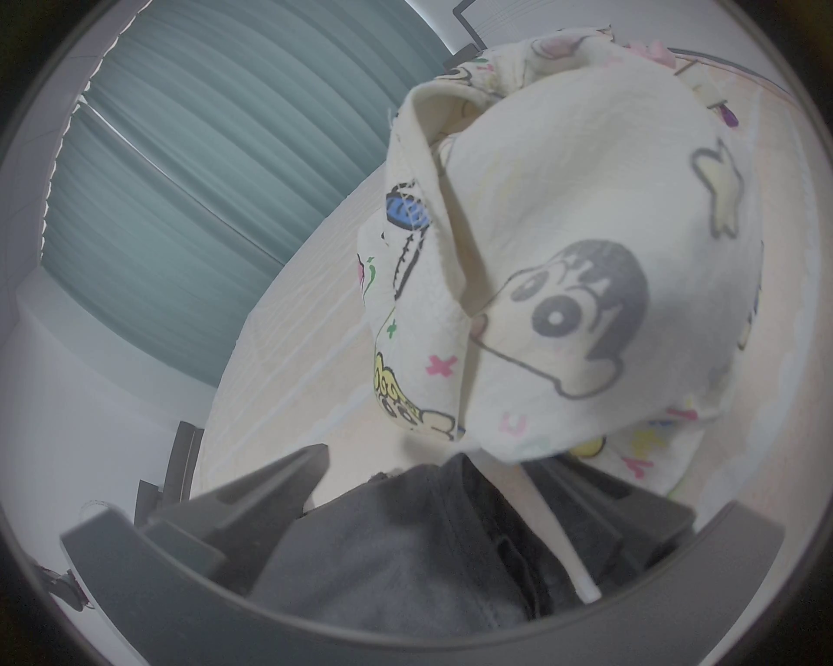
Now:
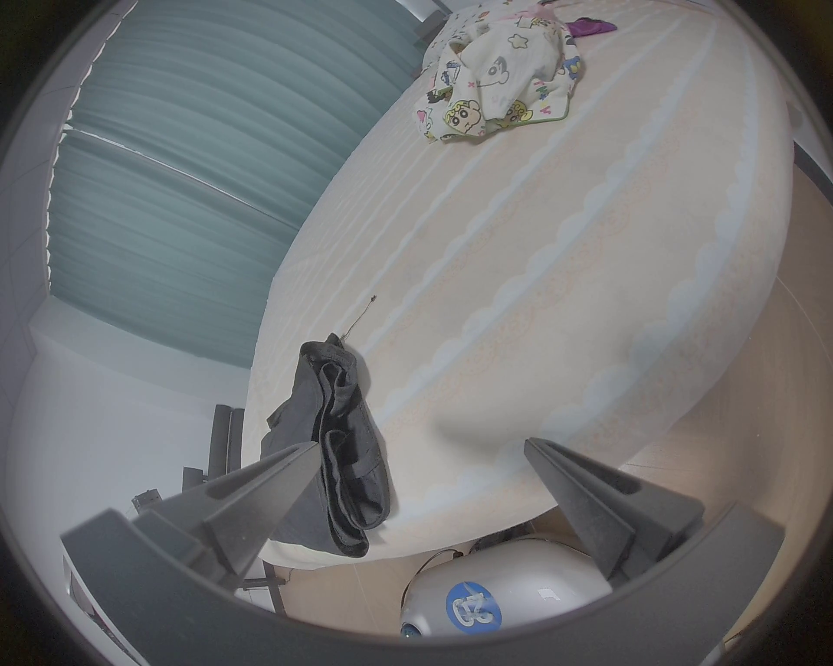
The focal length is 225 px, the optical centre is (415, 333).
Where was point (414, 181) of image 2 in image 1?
[340, 388]
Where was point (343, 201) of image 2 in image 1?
[302, 288]
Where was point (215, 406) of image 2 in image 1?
[179, 422]
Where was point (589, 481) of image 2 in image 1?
on the gripper
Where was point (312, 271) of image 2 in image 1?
[252, 382]
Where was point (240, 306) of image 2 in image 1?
[216, 327]
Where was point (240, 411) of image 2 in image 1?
[203, 432]
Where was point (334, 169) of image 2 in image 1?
[330, 205]
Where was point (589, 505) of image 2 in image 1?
on the gripper
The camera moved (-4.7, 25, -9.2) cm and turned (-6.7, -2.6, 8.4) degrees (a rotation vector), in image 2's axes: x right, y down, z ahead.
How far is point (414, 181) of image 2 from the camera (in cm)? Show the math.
Same point in image 1: (340, 388)
Lens distortion: too large to triangulate
Depth by eye ≈ 28.4 cm
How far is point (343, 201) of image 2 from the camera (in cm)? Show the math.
Same point in image 1: (302, 288)
Lens distortion: too large to triangulate
Depth by eye ≈ 55.4 cm
